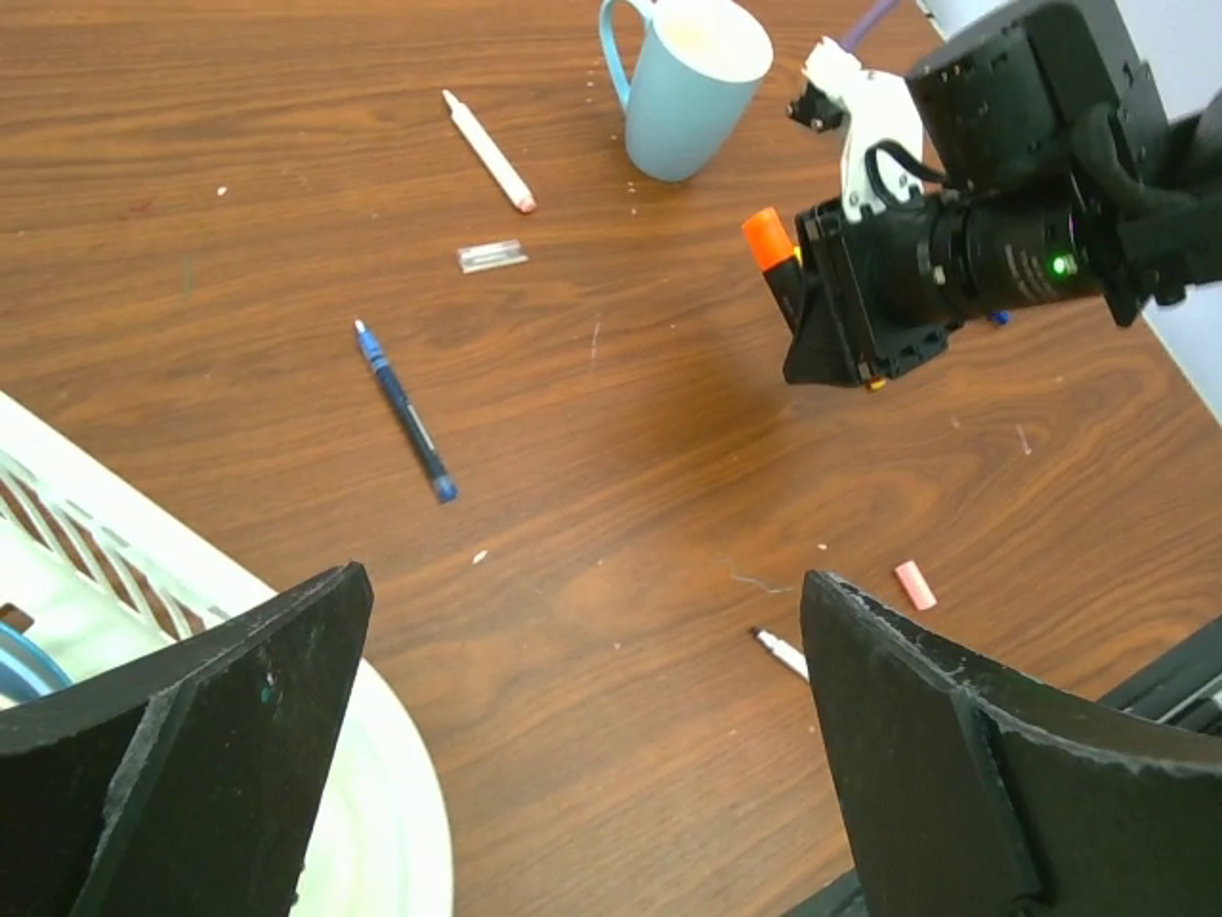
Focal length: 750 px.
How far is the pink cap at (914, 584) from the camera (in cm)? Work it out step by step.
Actual size ≈ 3.1 cm
Opposite edges: (903, 563), (928, 608)
Size in pixels = sqrt((928 - 903)^2 + (608 - 563)^2) = 51 px
Depth = focal length * actual size / size in pixels = 750 * 3.1 / 51 = 45.6 cm
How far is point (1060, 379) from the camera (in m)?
0.60
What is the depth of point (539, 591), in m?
0.40
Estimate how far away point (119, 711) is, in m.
0.08
